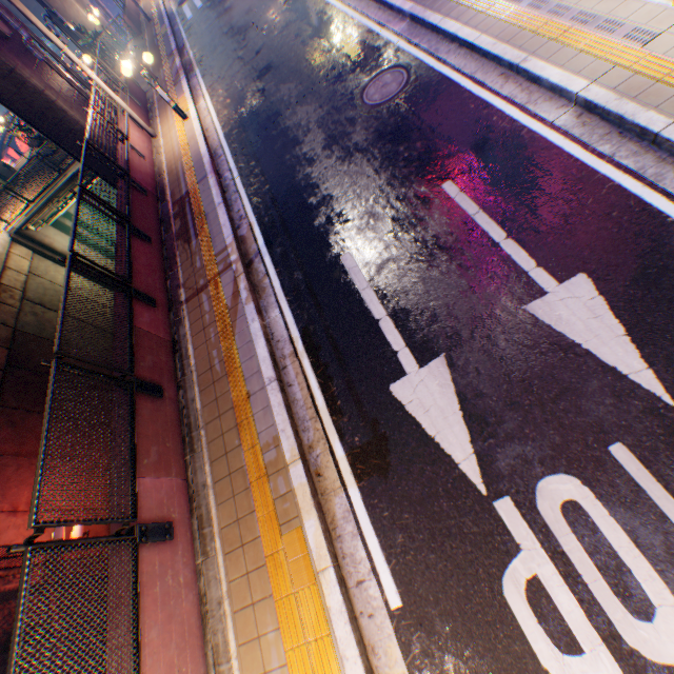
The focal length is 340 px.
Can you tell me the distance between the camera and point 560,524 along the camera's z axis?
346 centimetres

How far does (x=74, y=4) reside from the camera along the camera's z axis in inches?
757

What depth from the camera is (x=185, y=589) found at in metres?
4.62

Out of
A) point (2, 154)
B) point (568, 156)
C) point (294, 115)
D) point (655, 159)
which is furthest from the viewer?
point (2, 154)

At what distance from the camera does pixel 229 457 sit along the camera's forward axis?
5484mm

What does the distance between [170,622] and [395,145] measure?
8525 mm

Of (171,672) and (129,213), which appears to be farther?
(129,213)

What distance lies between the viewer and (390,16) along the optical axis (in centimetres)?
874

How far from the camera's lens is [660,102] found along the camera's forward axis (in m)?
4.42

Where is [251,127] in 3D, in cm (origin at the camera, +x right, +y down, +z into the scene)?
(-255, -621, 1002)

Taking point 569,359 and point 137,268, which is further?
point 137,268

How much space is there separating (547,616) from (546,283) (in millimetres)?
3667

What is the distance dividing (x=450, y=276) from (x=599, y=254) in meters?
1.82

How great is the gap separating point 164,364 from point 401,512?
518 cm

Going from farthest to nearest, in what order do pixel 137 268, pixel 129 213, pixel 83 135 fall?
pixel 83 135 → pixel 129 213 → pixel 137 268

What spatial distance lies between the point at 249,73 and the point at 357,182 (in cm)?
837

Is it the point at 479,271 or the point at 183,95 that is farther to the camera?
the point at 183,95

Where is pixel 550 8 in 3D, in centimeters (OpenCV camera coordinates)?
(378, -581, 597)

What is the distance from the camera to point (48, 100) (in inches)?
462

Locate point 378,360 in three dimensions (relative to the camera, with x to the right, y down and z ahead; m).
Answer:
(0.63, 0.36, 5.13)

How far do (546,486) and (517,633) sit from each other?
1.42 m

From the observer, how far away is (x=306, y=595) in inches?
162

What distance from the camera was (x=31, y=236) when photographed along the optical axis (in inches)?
717
